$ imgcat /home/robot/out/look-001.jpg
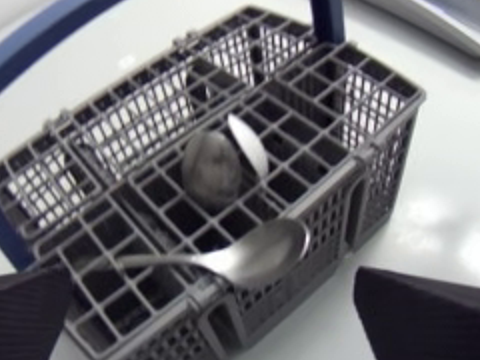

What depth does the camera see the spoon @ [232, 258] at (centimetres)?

18 cm

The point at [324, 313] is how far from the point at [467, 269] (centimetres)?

11 cm

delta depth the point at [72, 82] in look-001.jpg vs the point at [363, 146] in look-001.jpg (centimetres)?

27 cm

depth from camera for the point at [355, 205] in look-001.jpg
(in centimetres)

26 cm

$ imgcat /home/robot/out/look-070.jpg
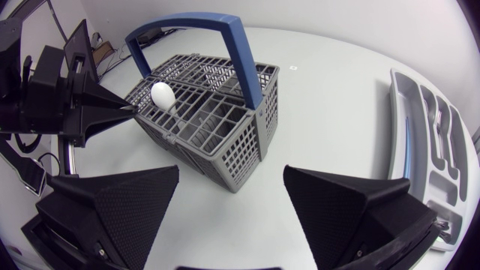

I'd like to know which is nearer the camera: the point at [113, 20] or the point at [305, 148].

The point at [305, 148]

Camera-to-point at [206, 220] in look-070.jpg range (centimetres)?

22 cm

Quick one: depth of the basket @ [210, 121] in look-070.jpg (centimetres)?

18 cm

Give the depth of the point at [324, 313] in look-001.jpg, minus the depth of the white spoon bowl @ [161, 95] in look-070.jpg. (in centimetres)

10 cm

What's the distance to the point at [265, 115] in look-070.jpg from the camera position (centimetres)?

20 cm

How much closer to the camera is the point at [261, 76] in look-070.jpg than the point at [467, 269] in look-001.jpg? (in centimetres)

9 cm

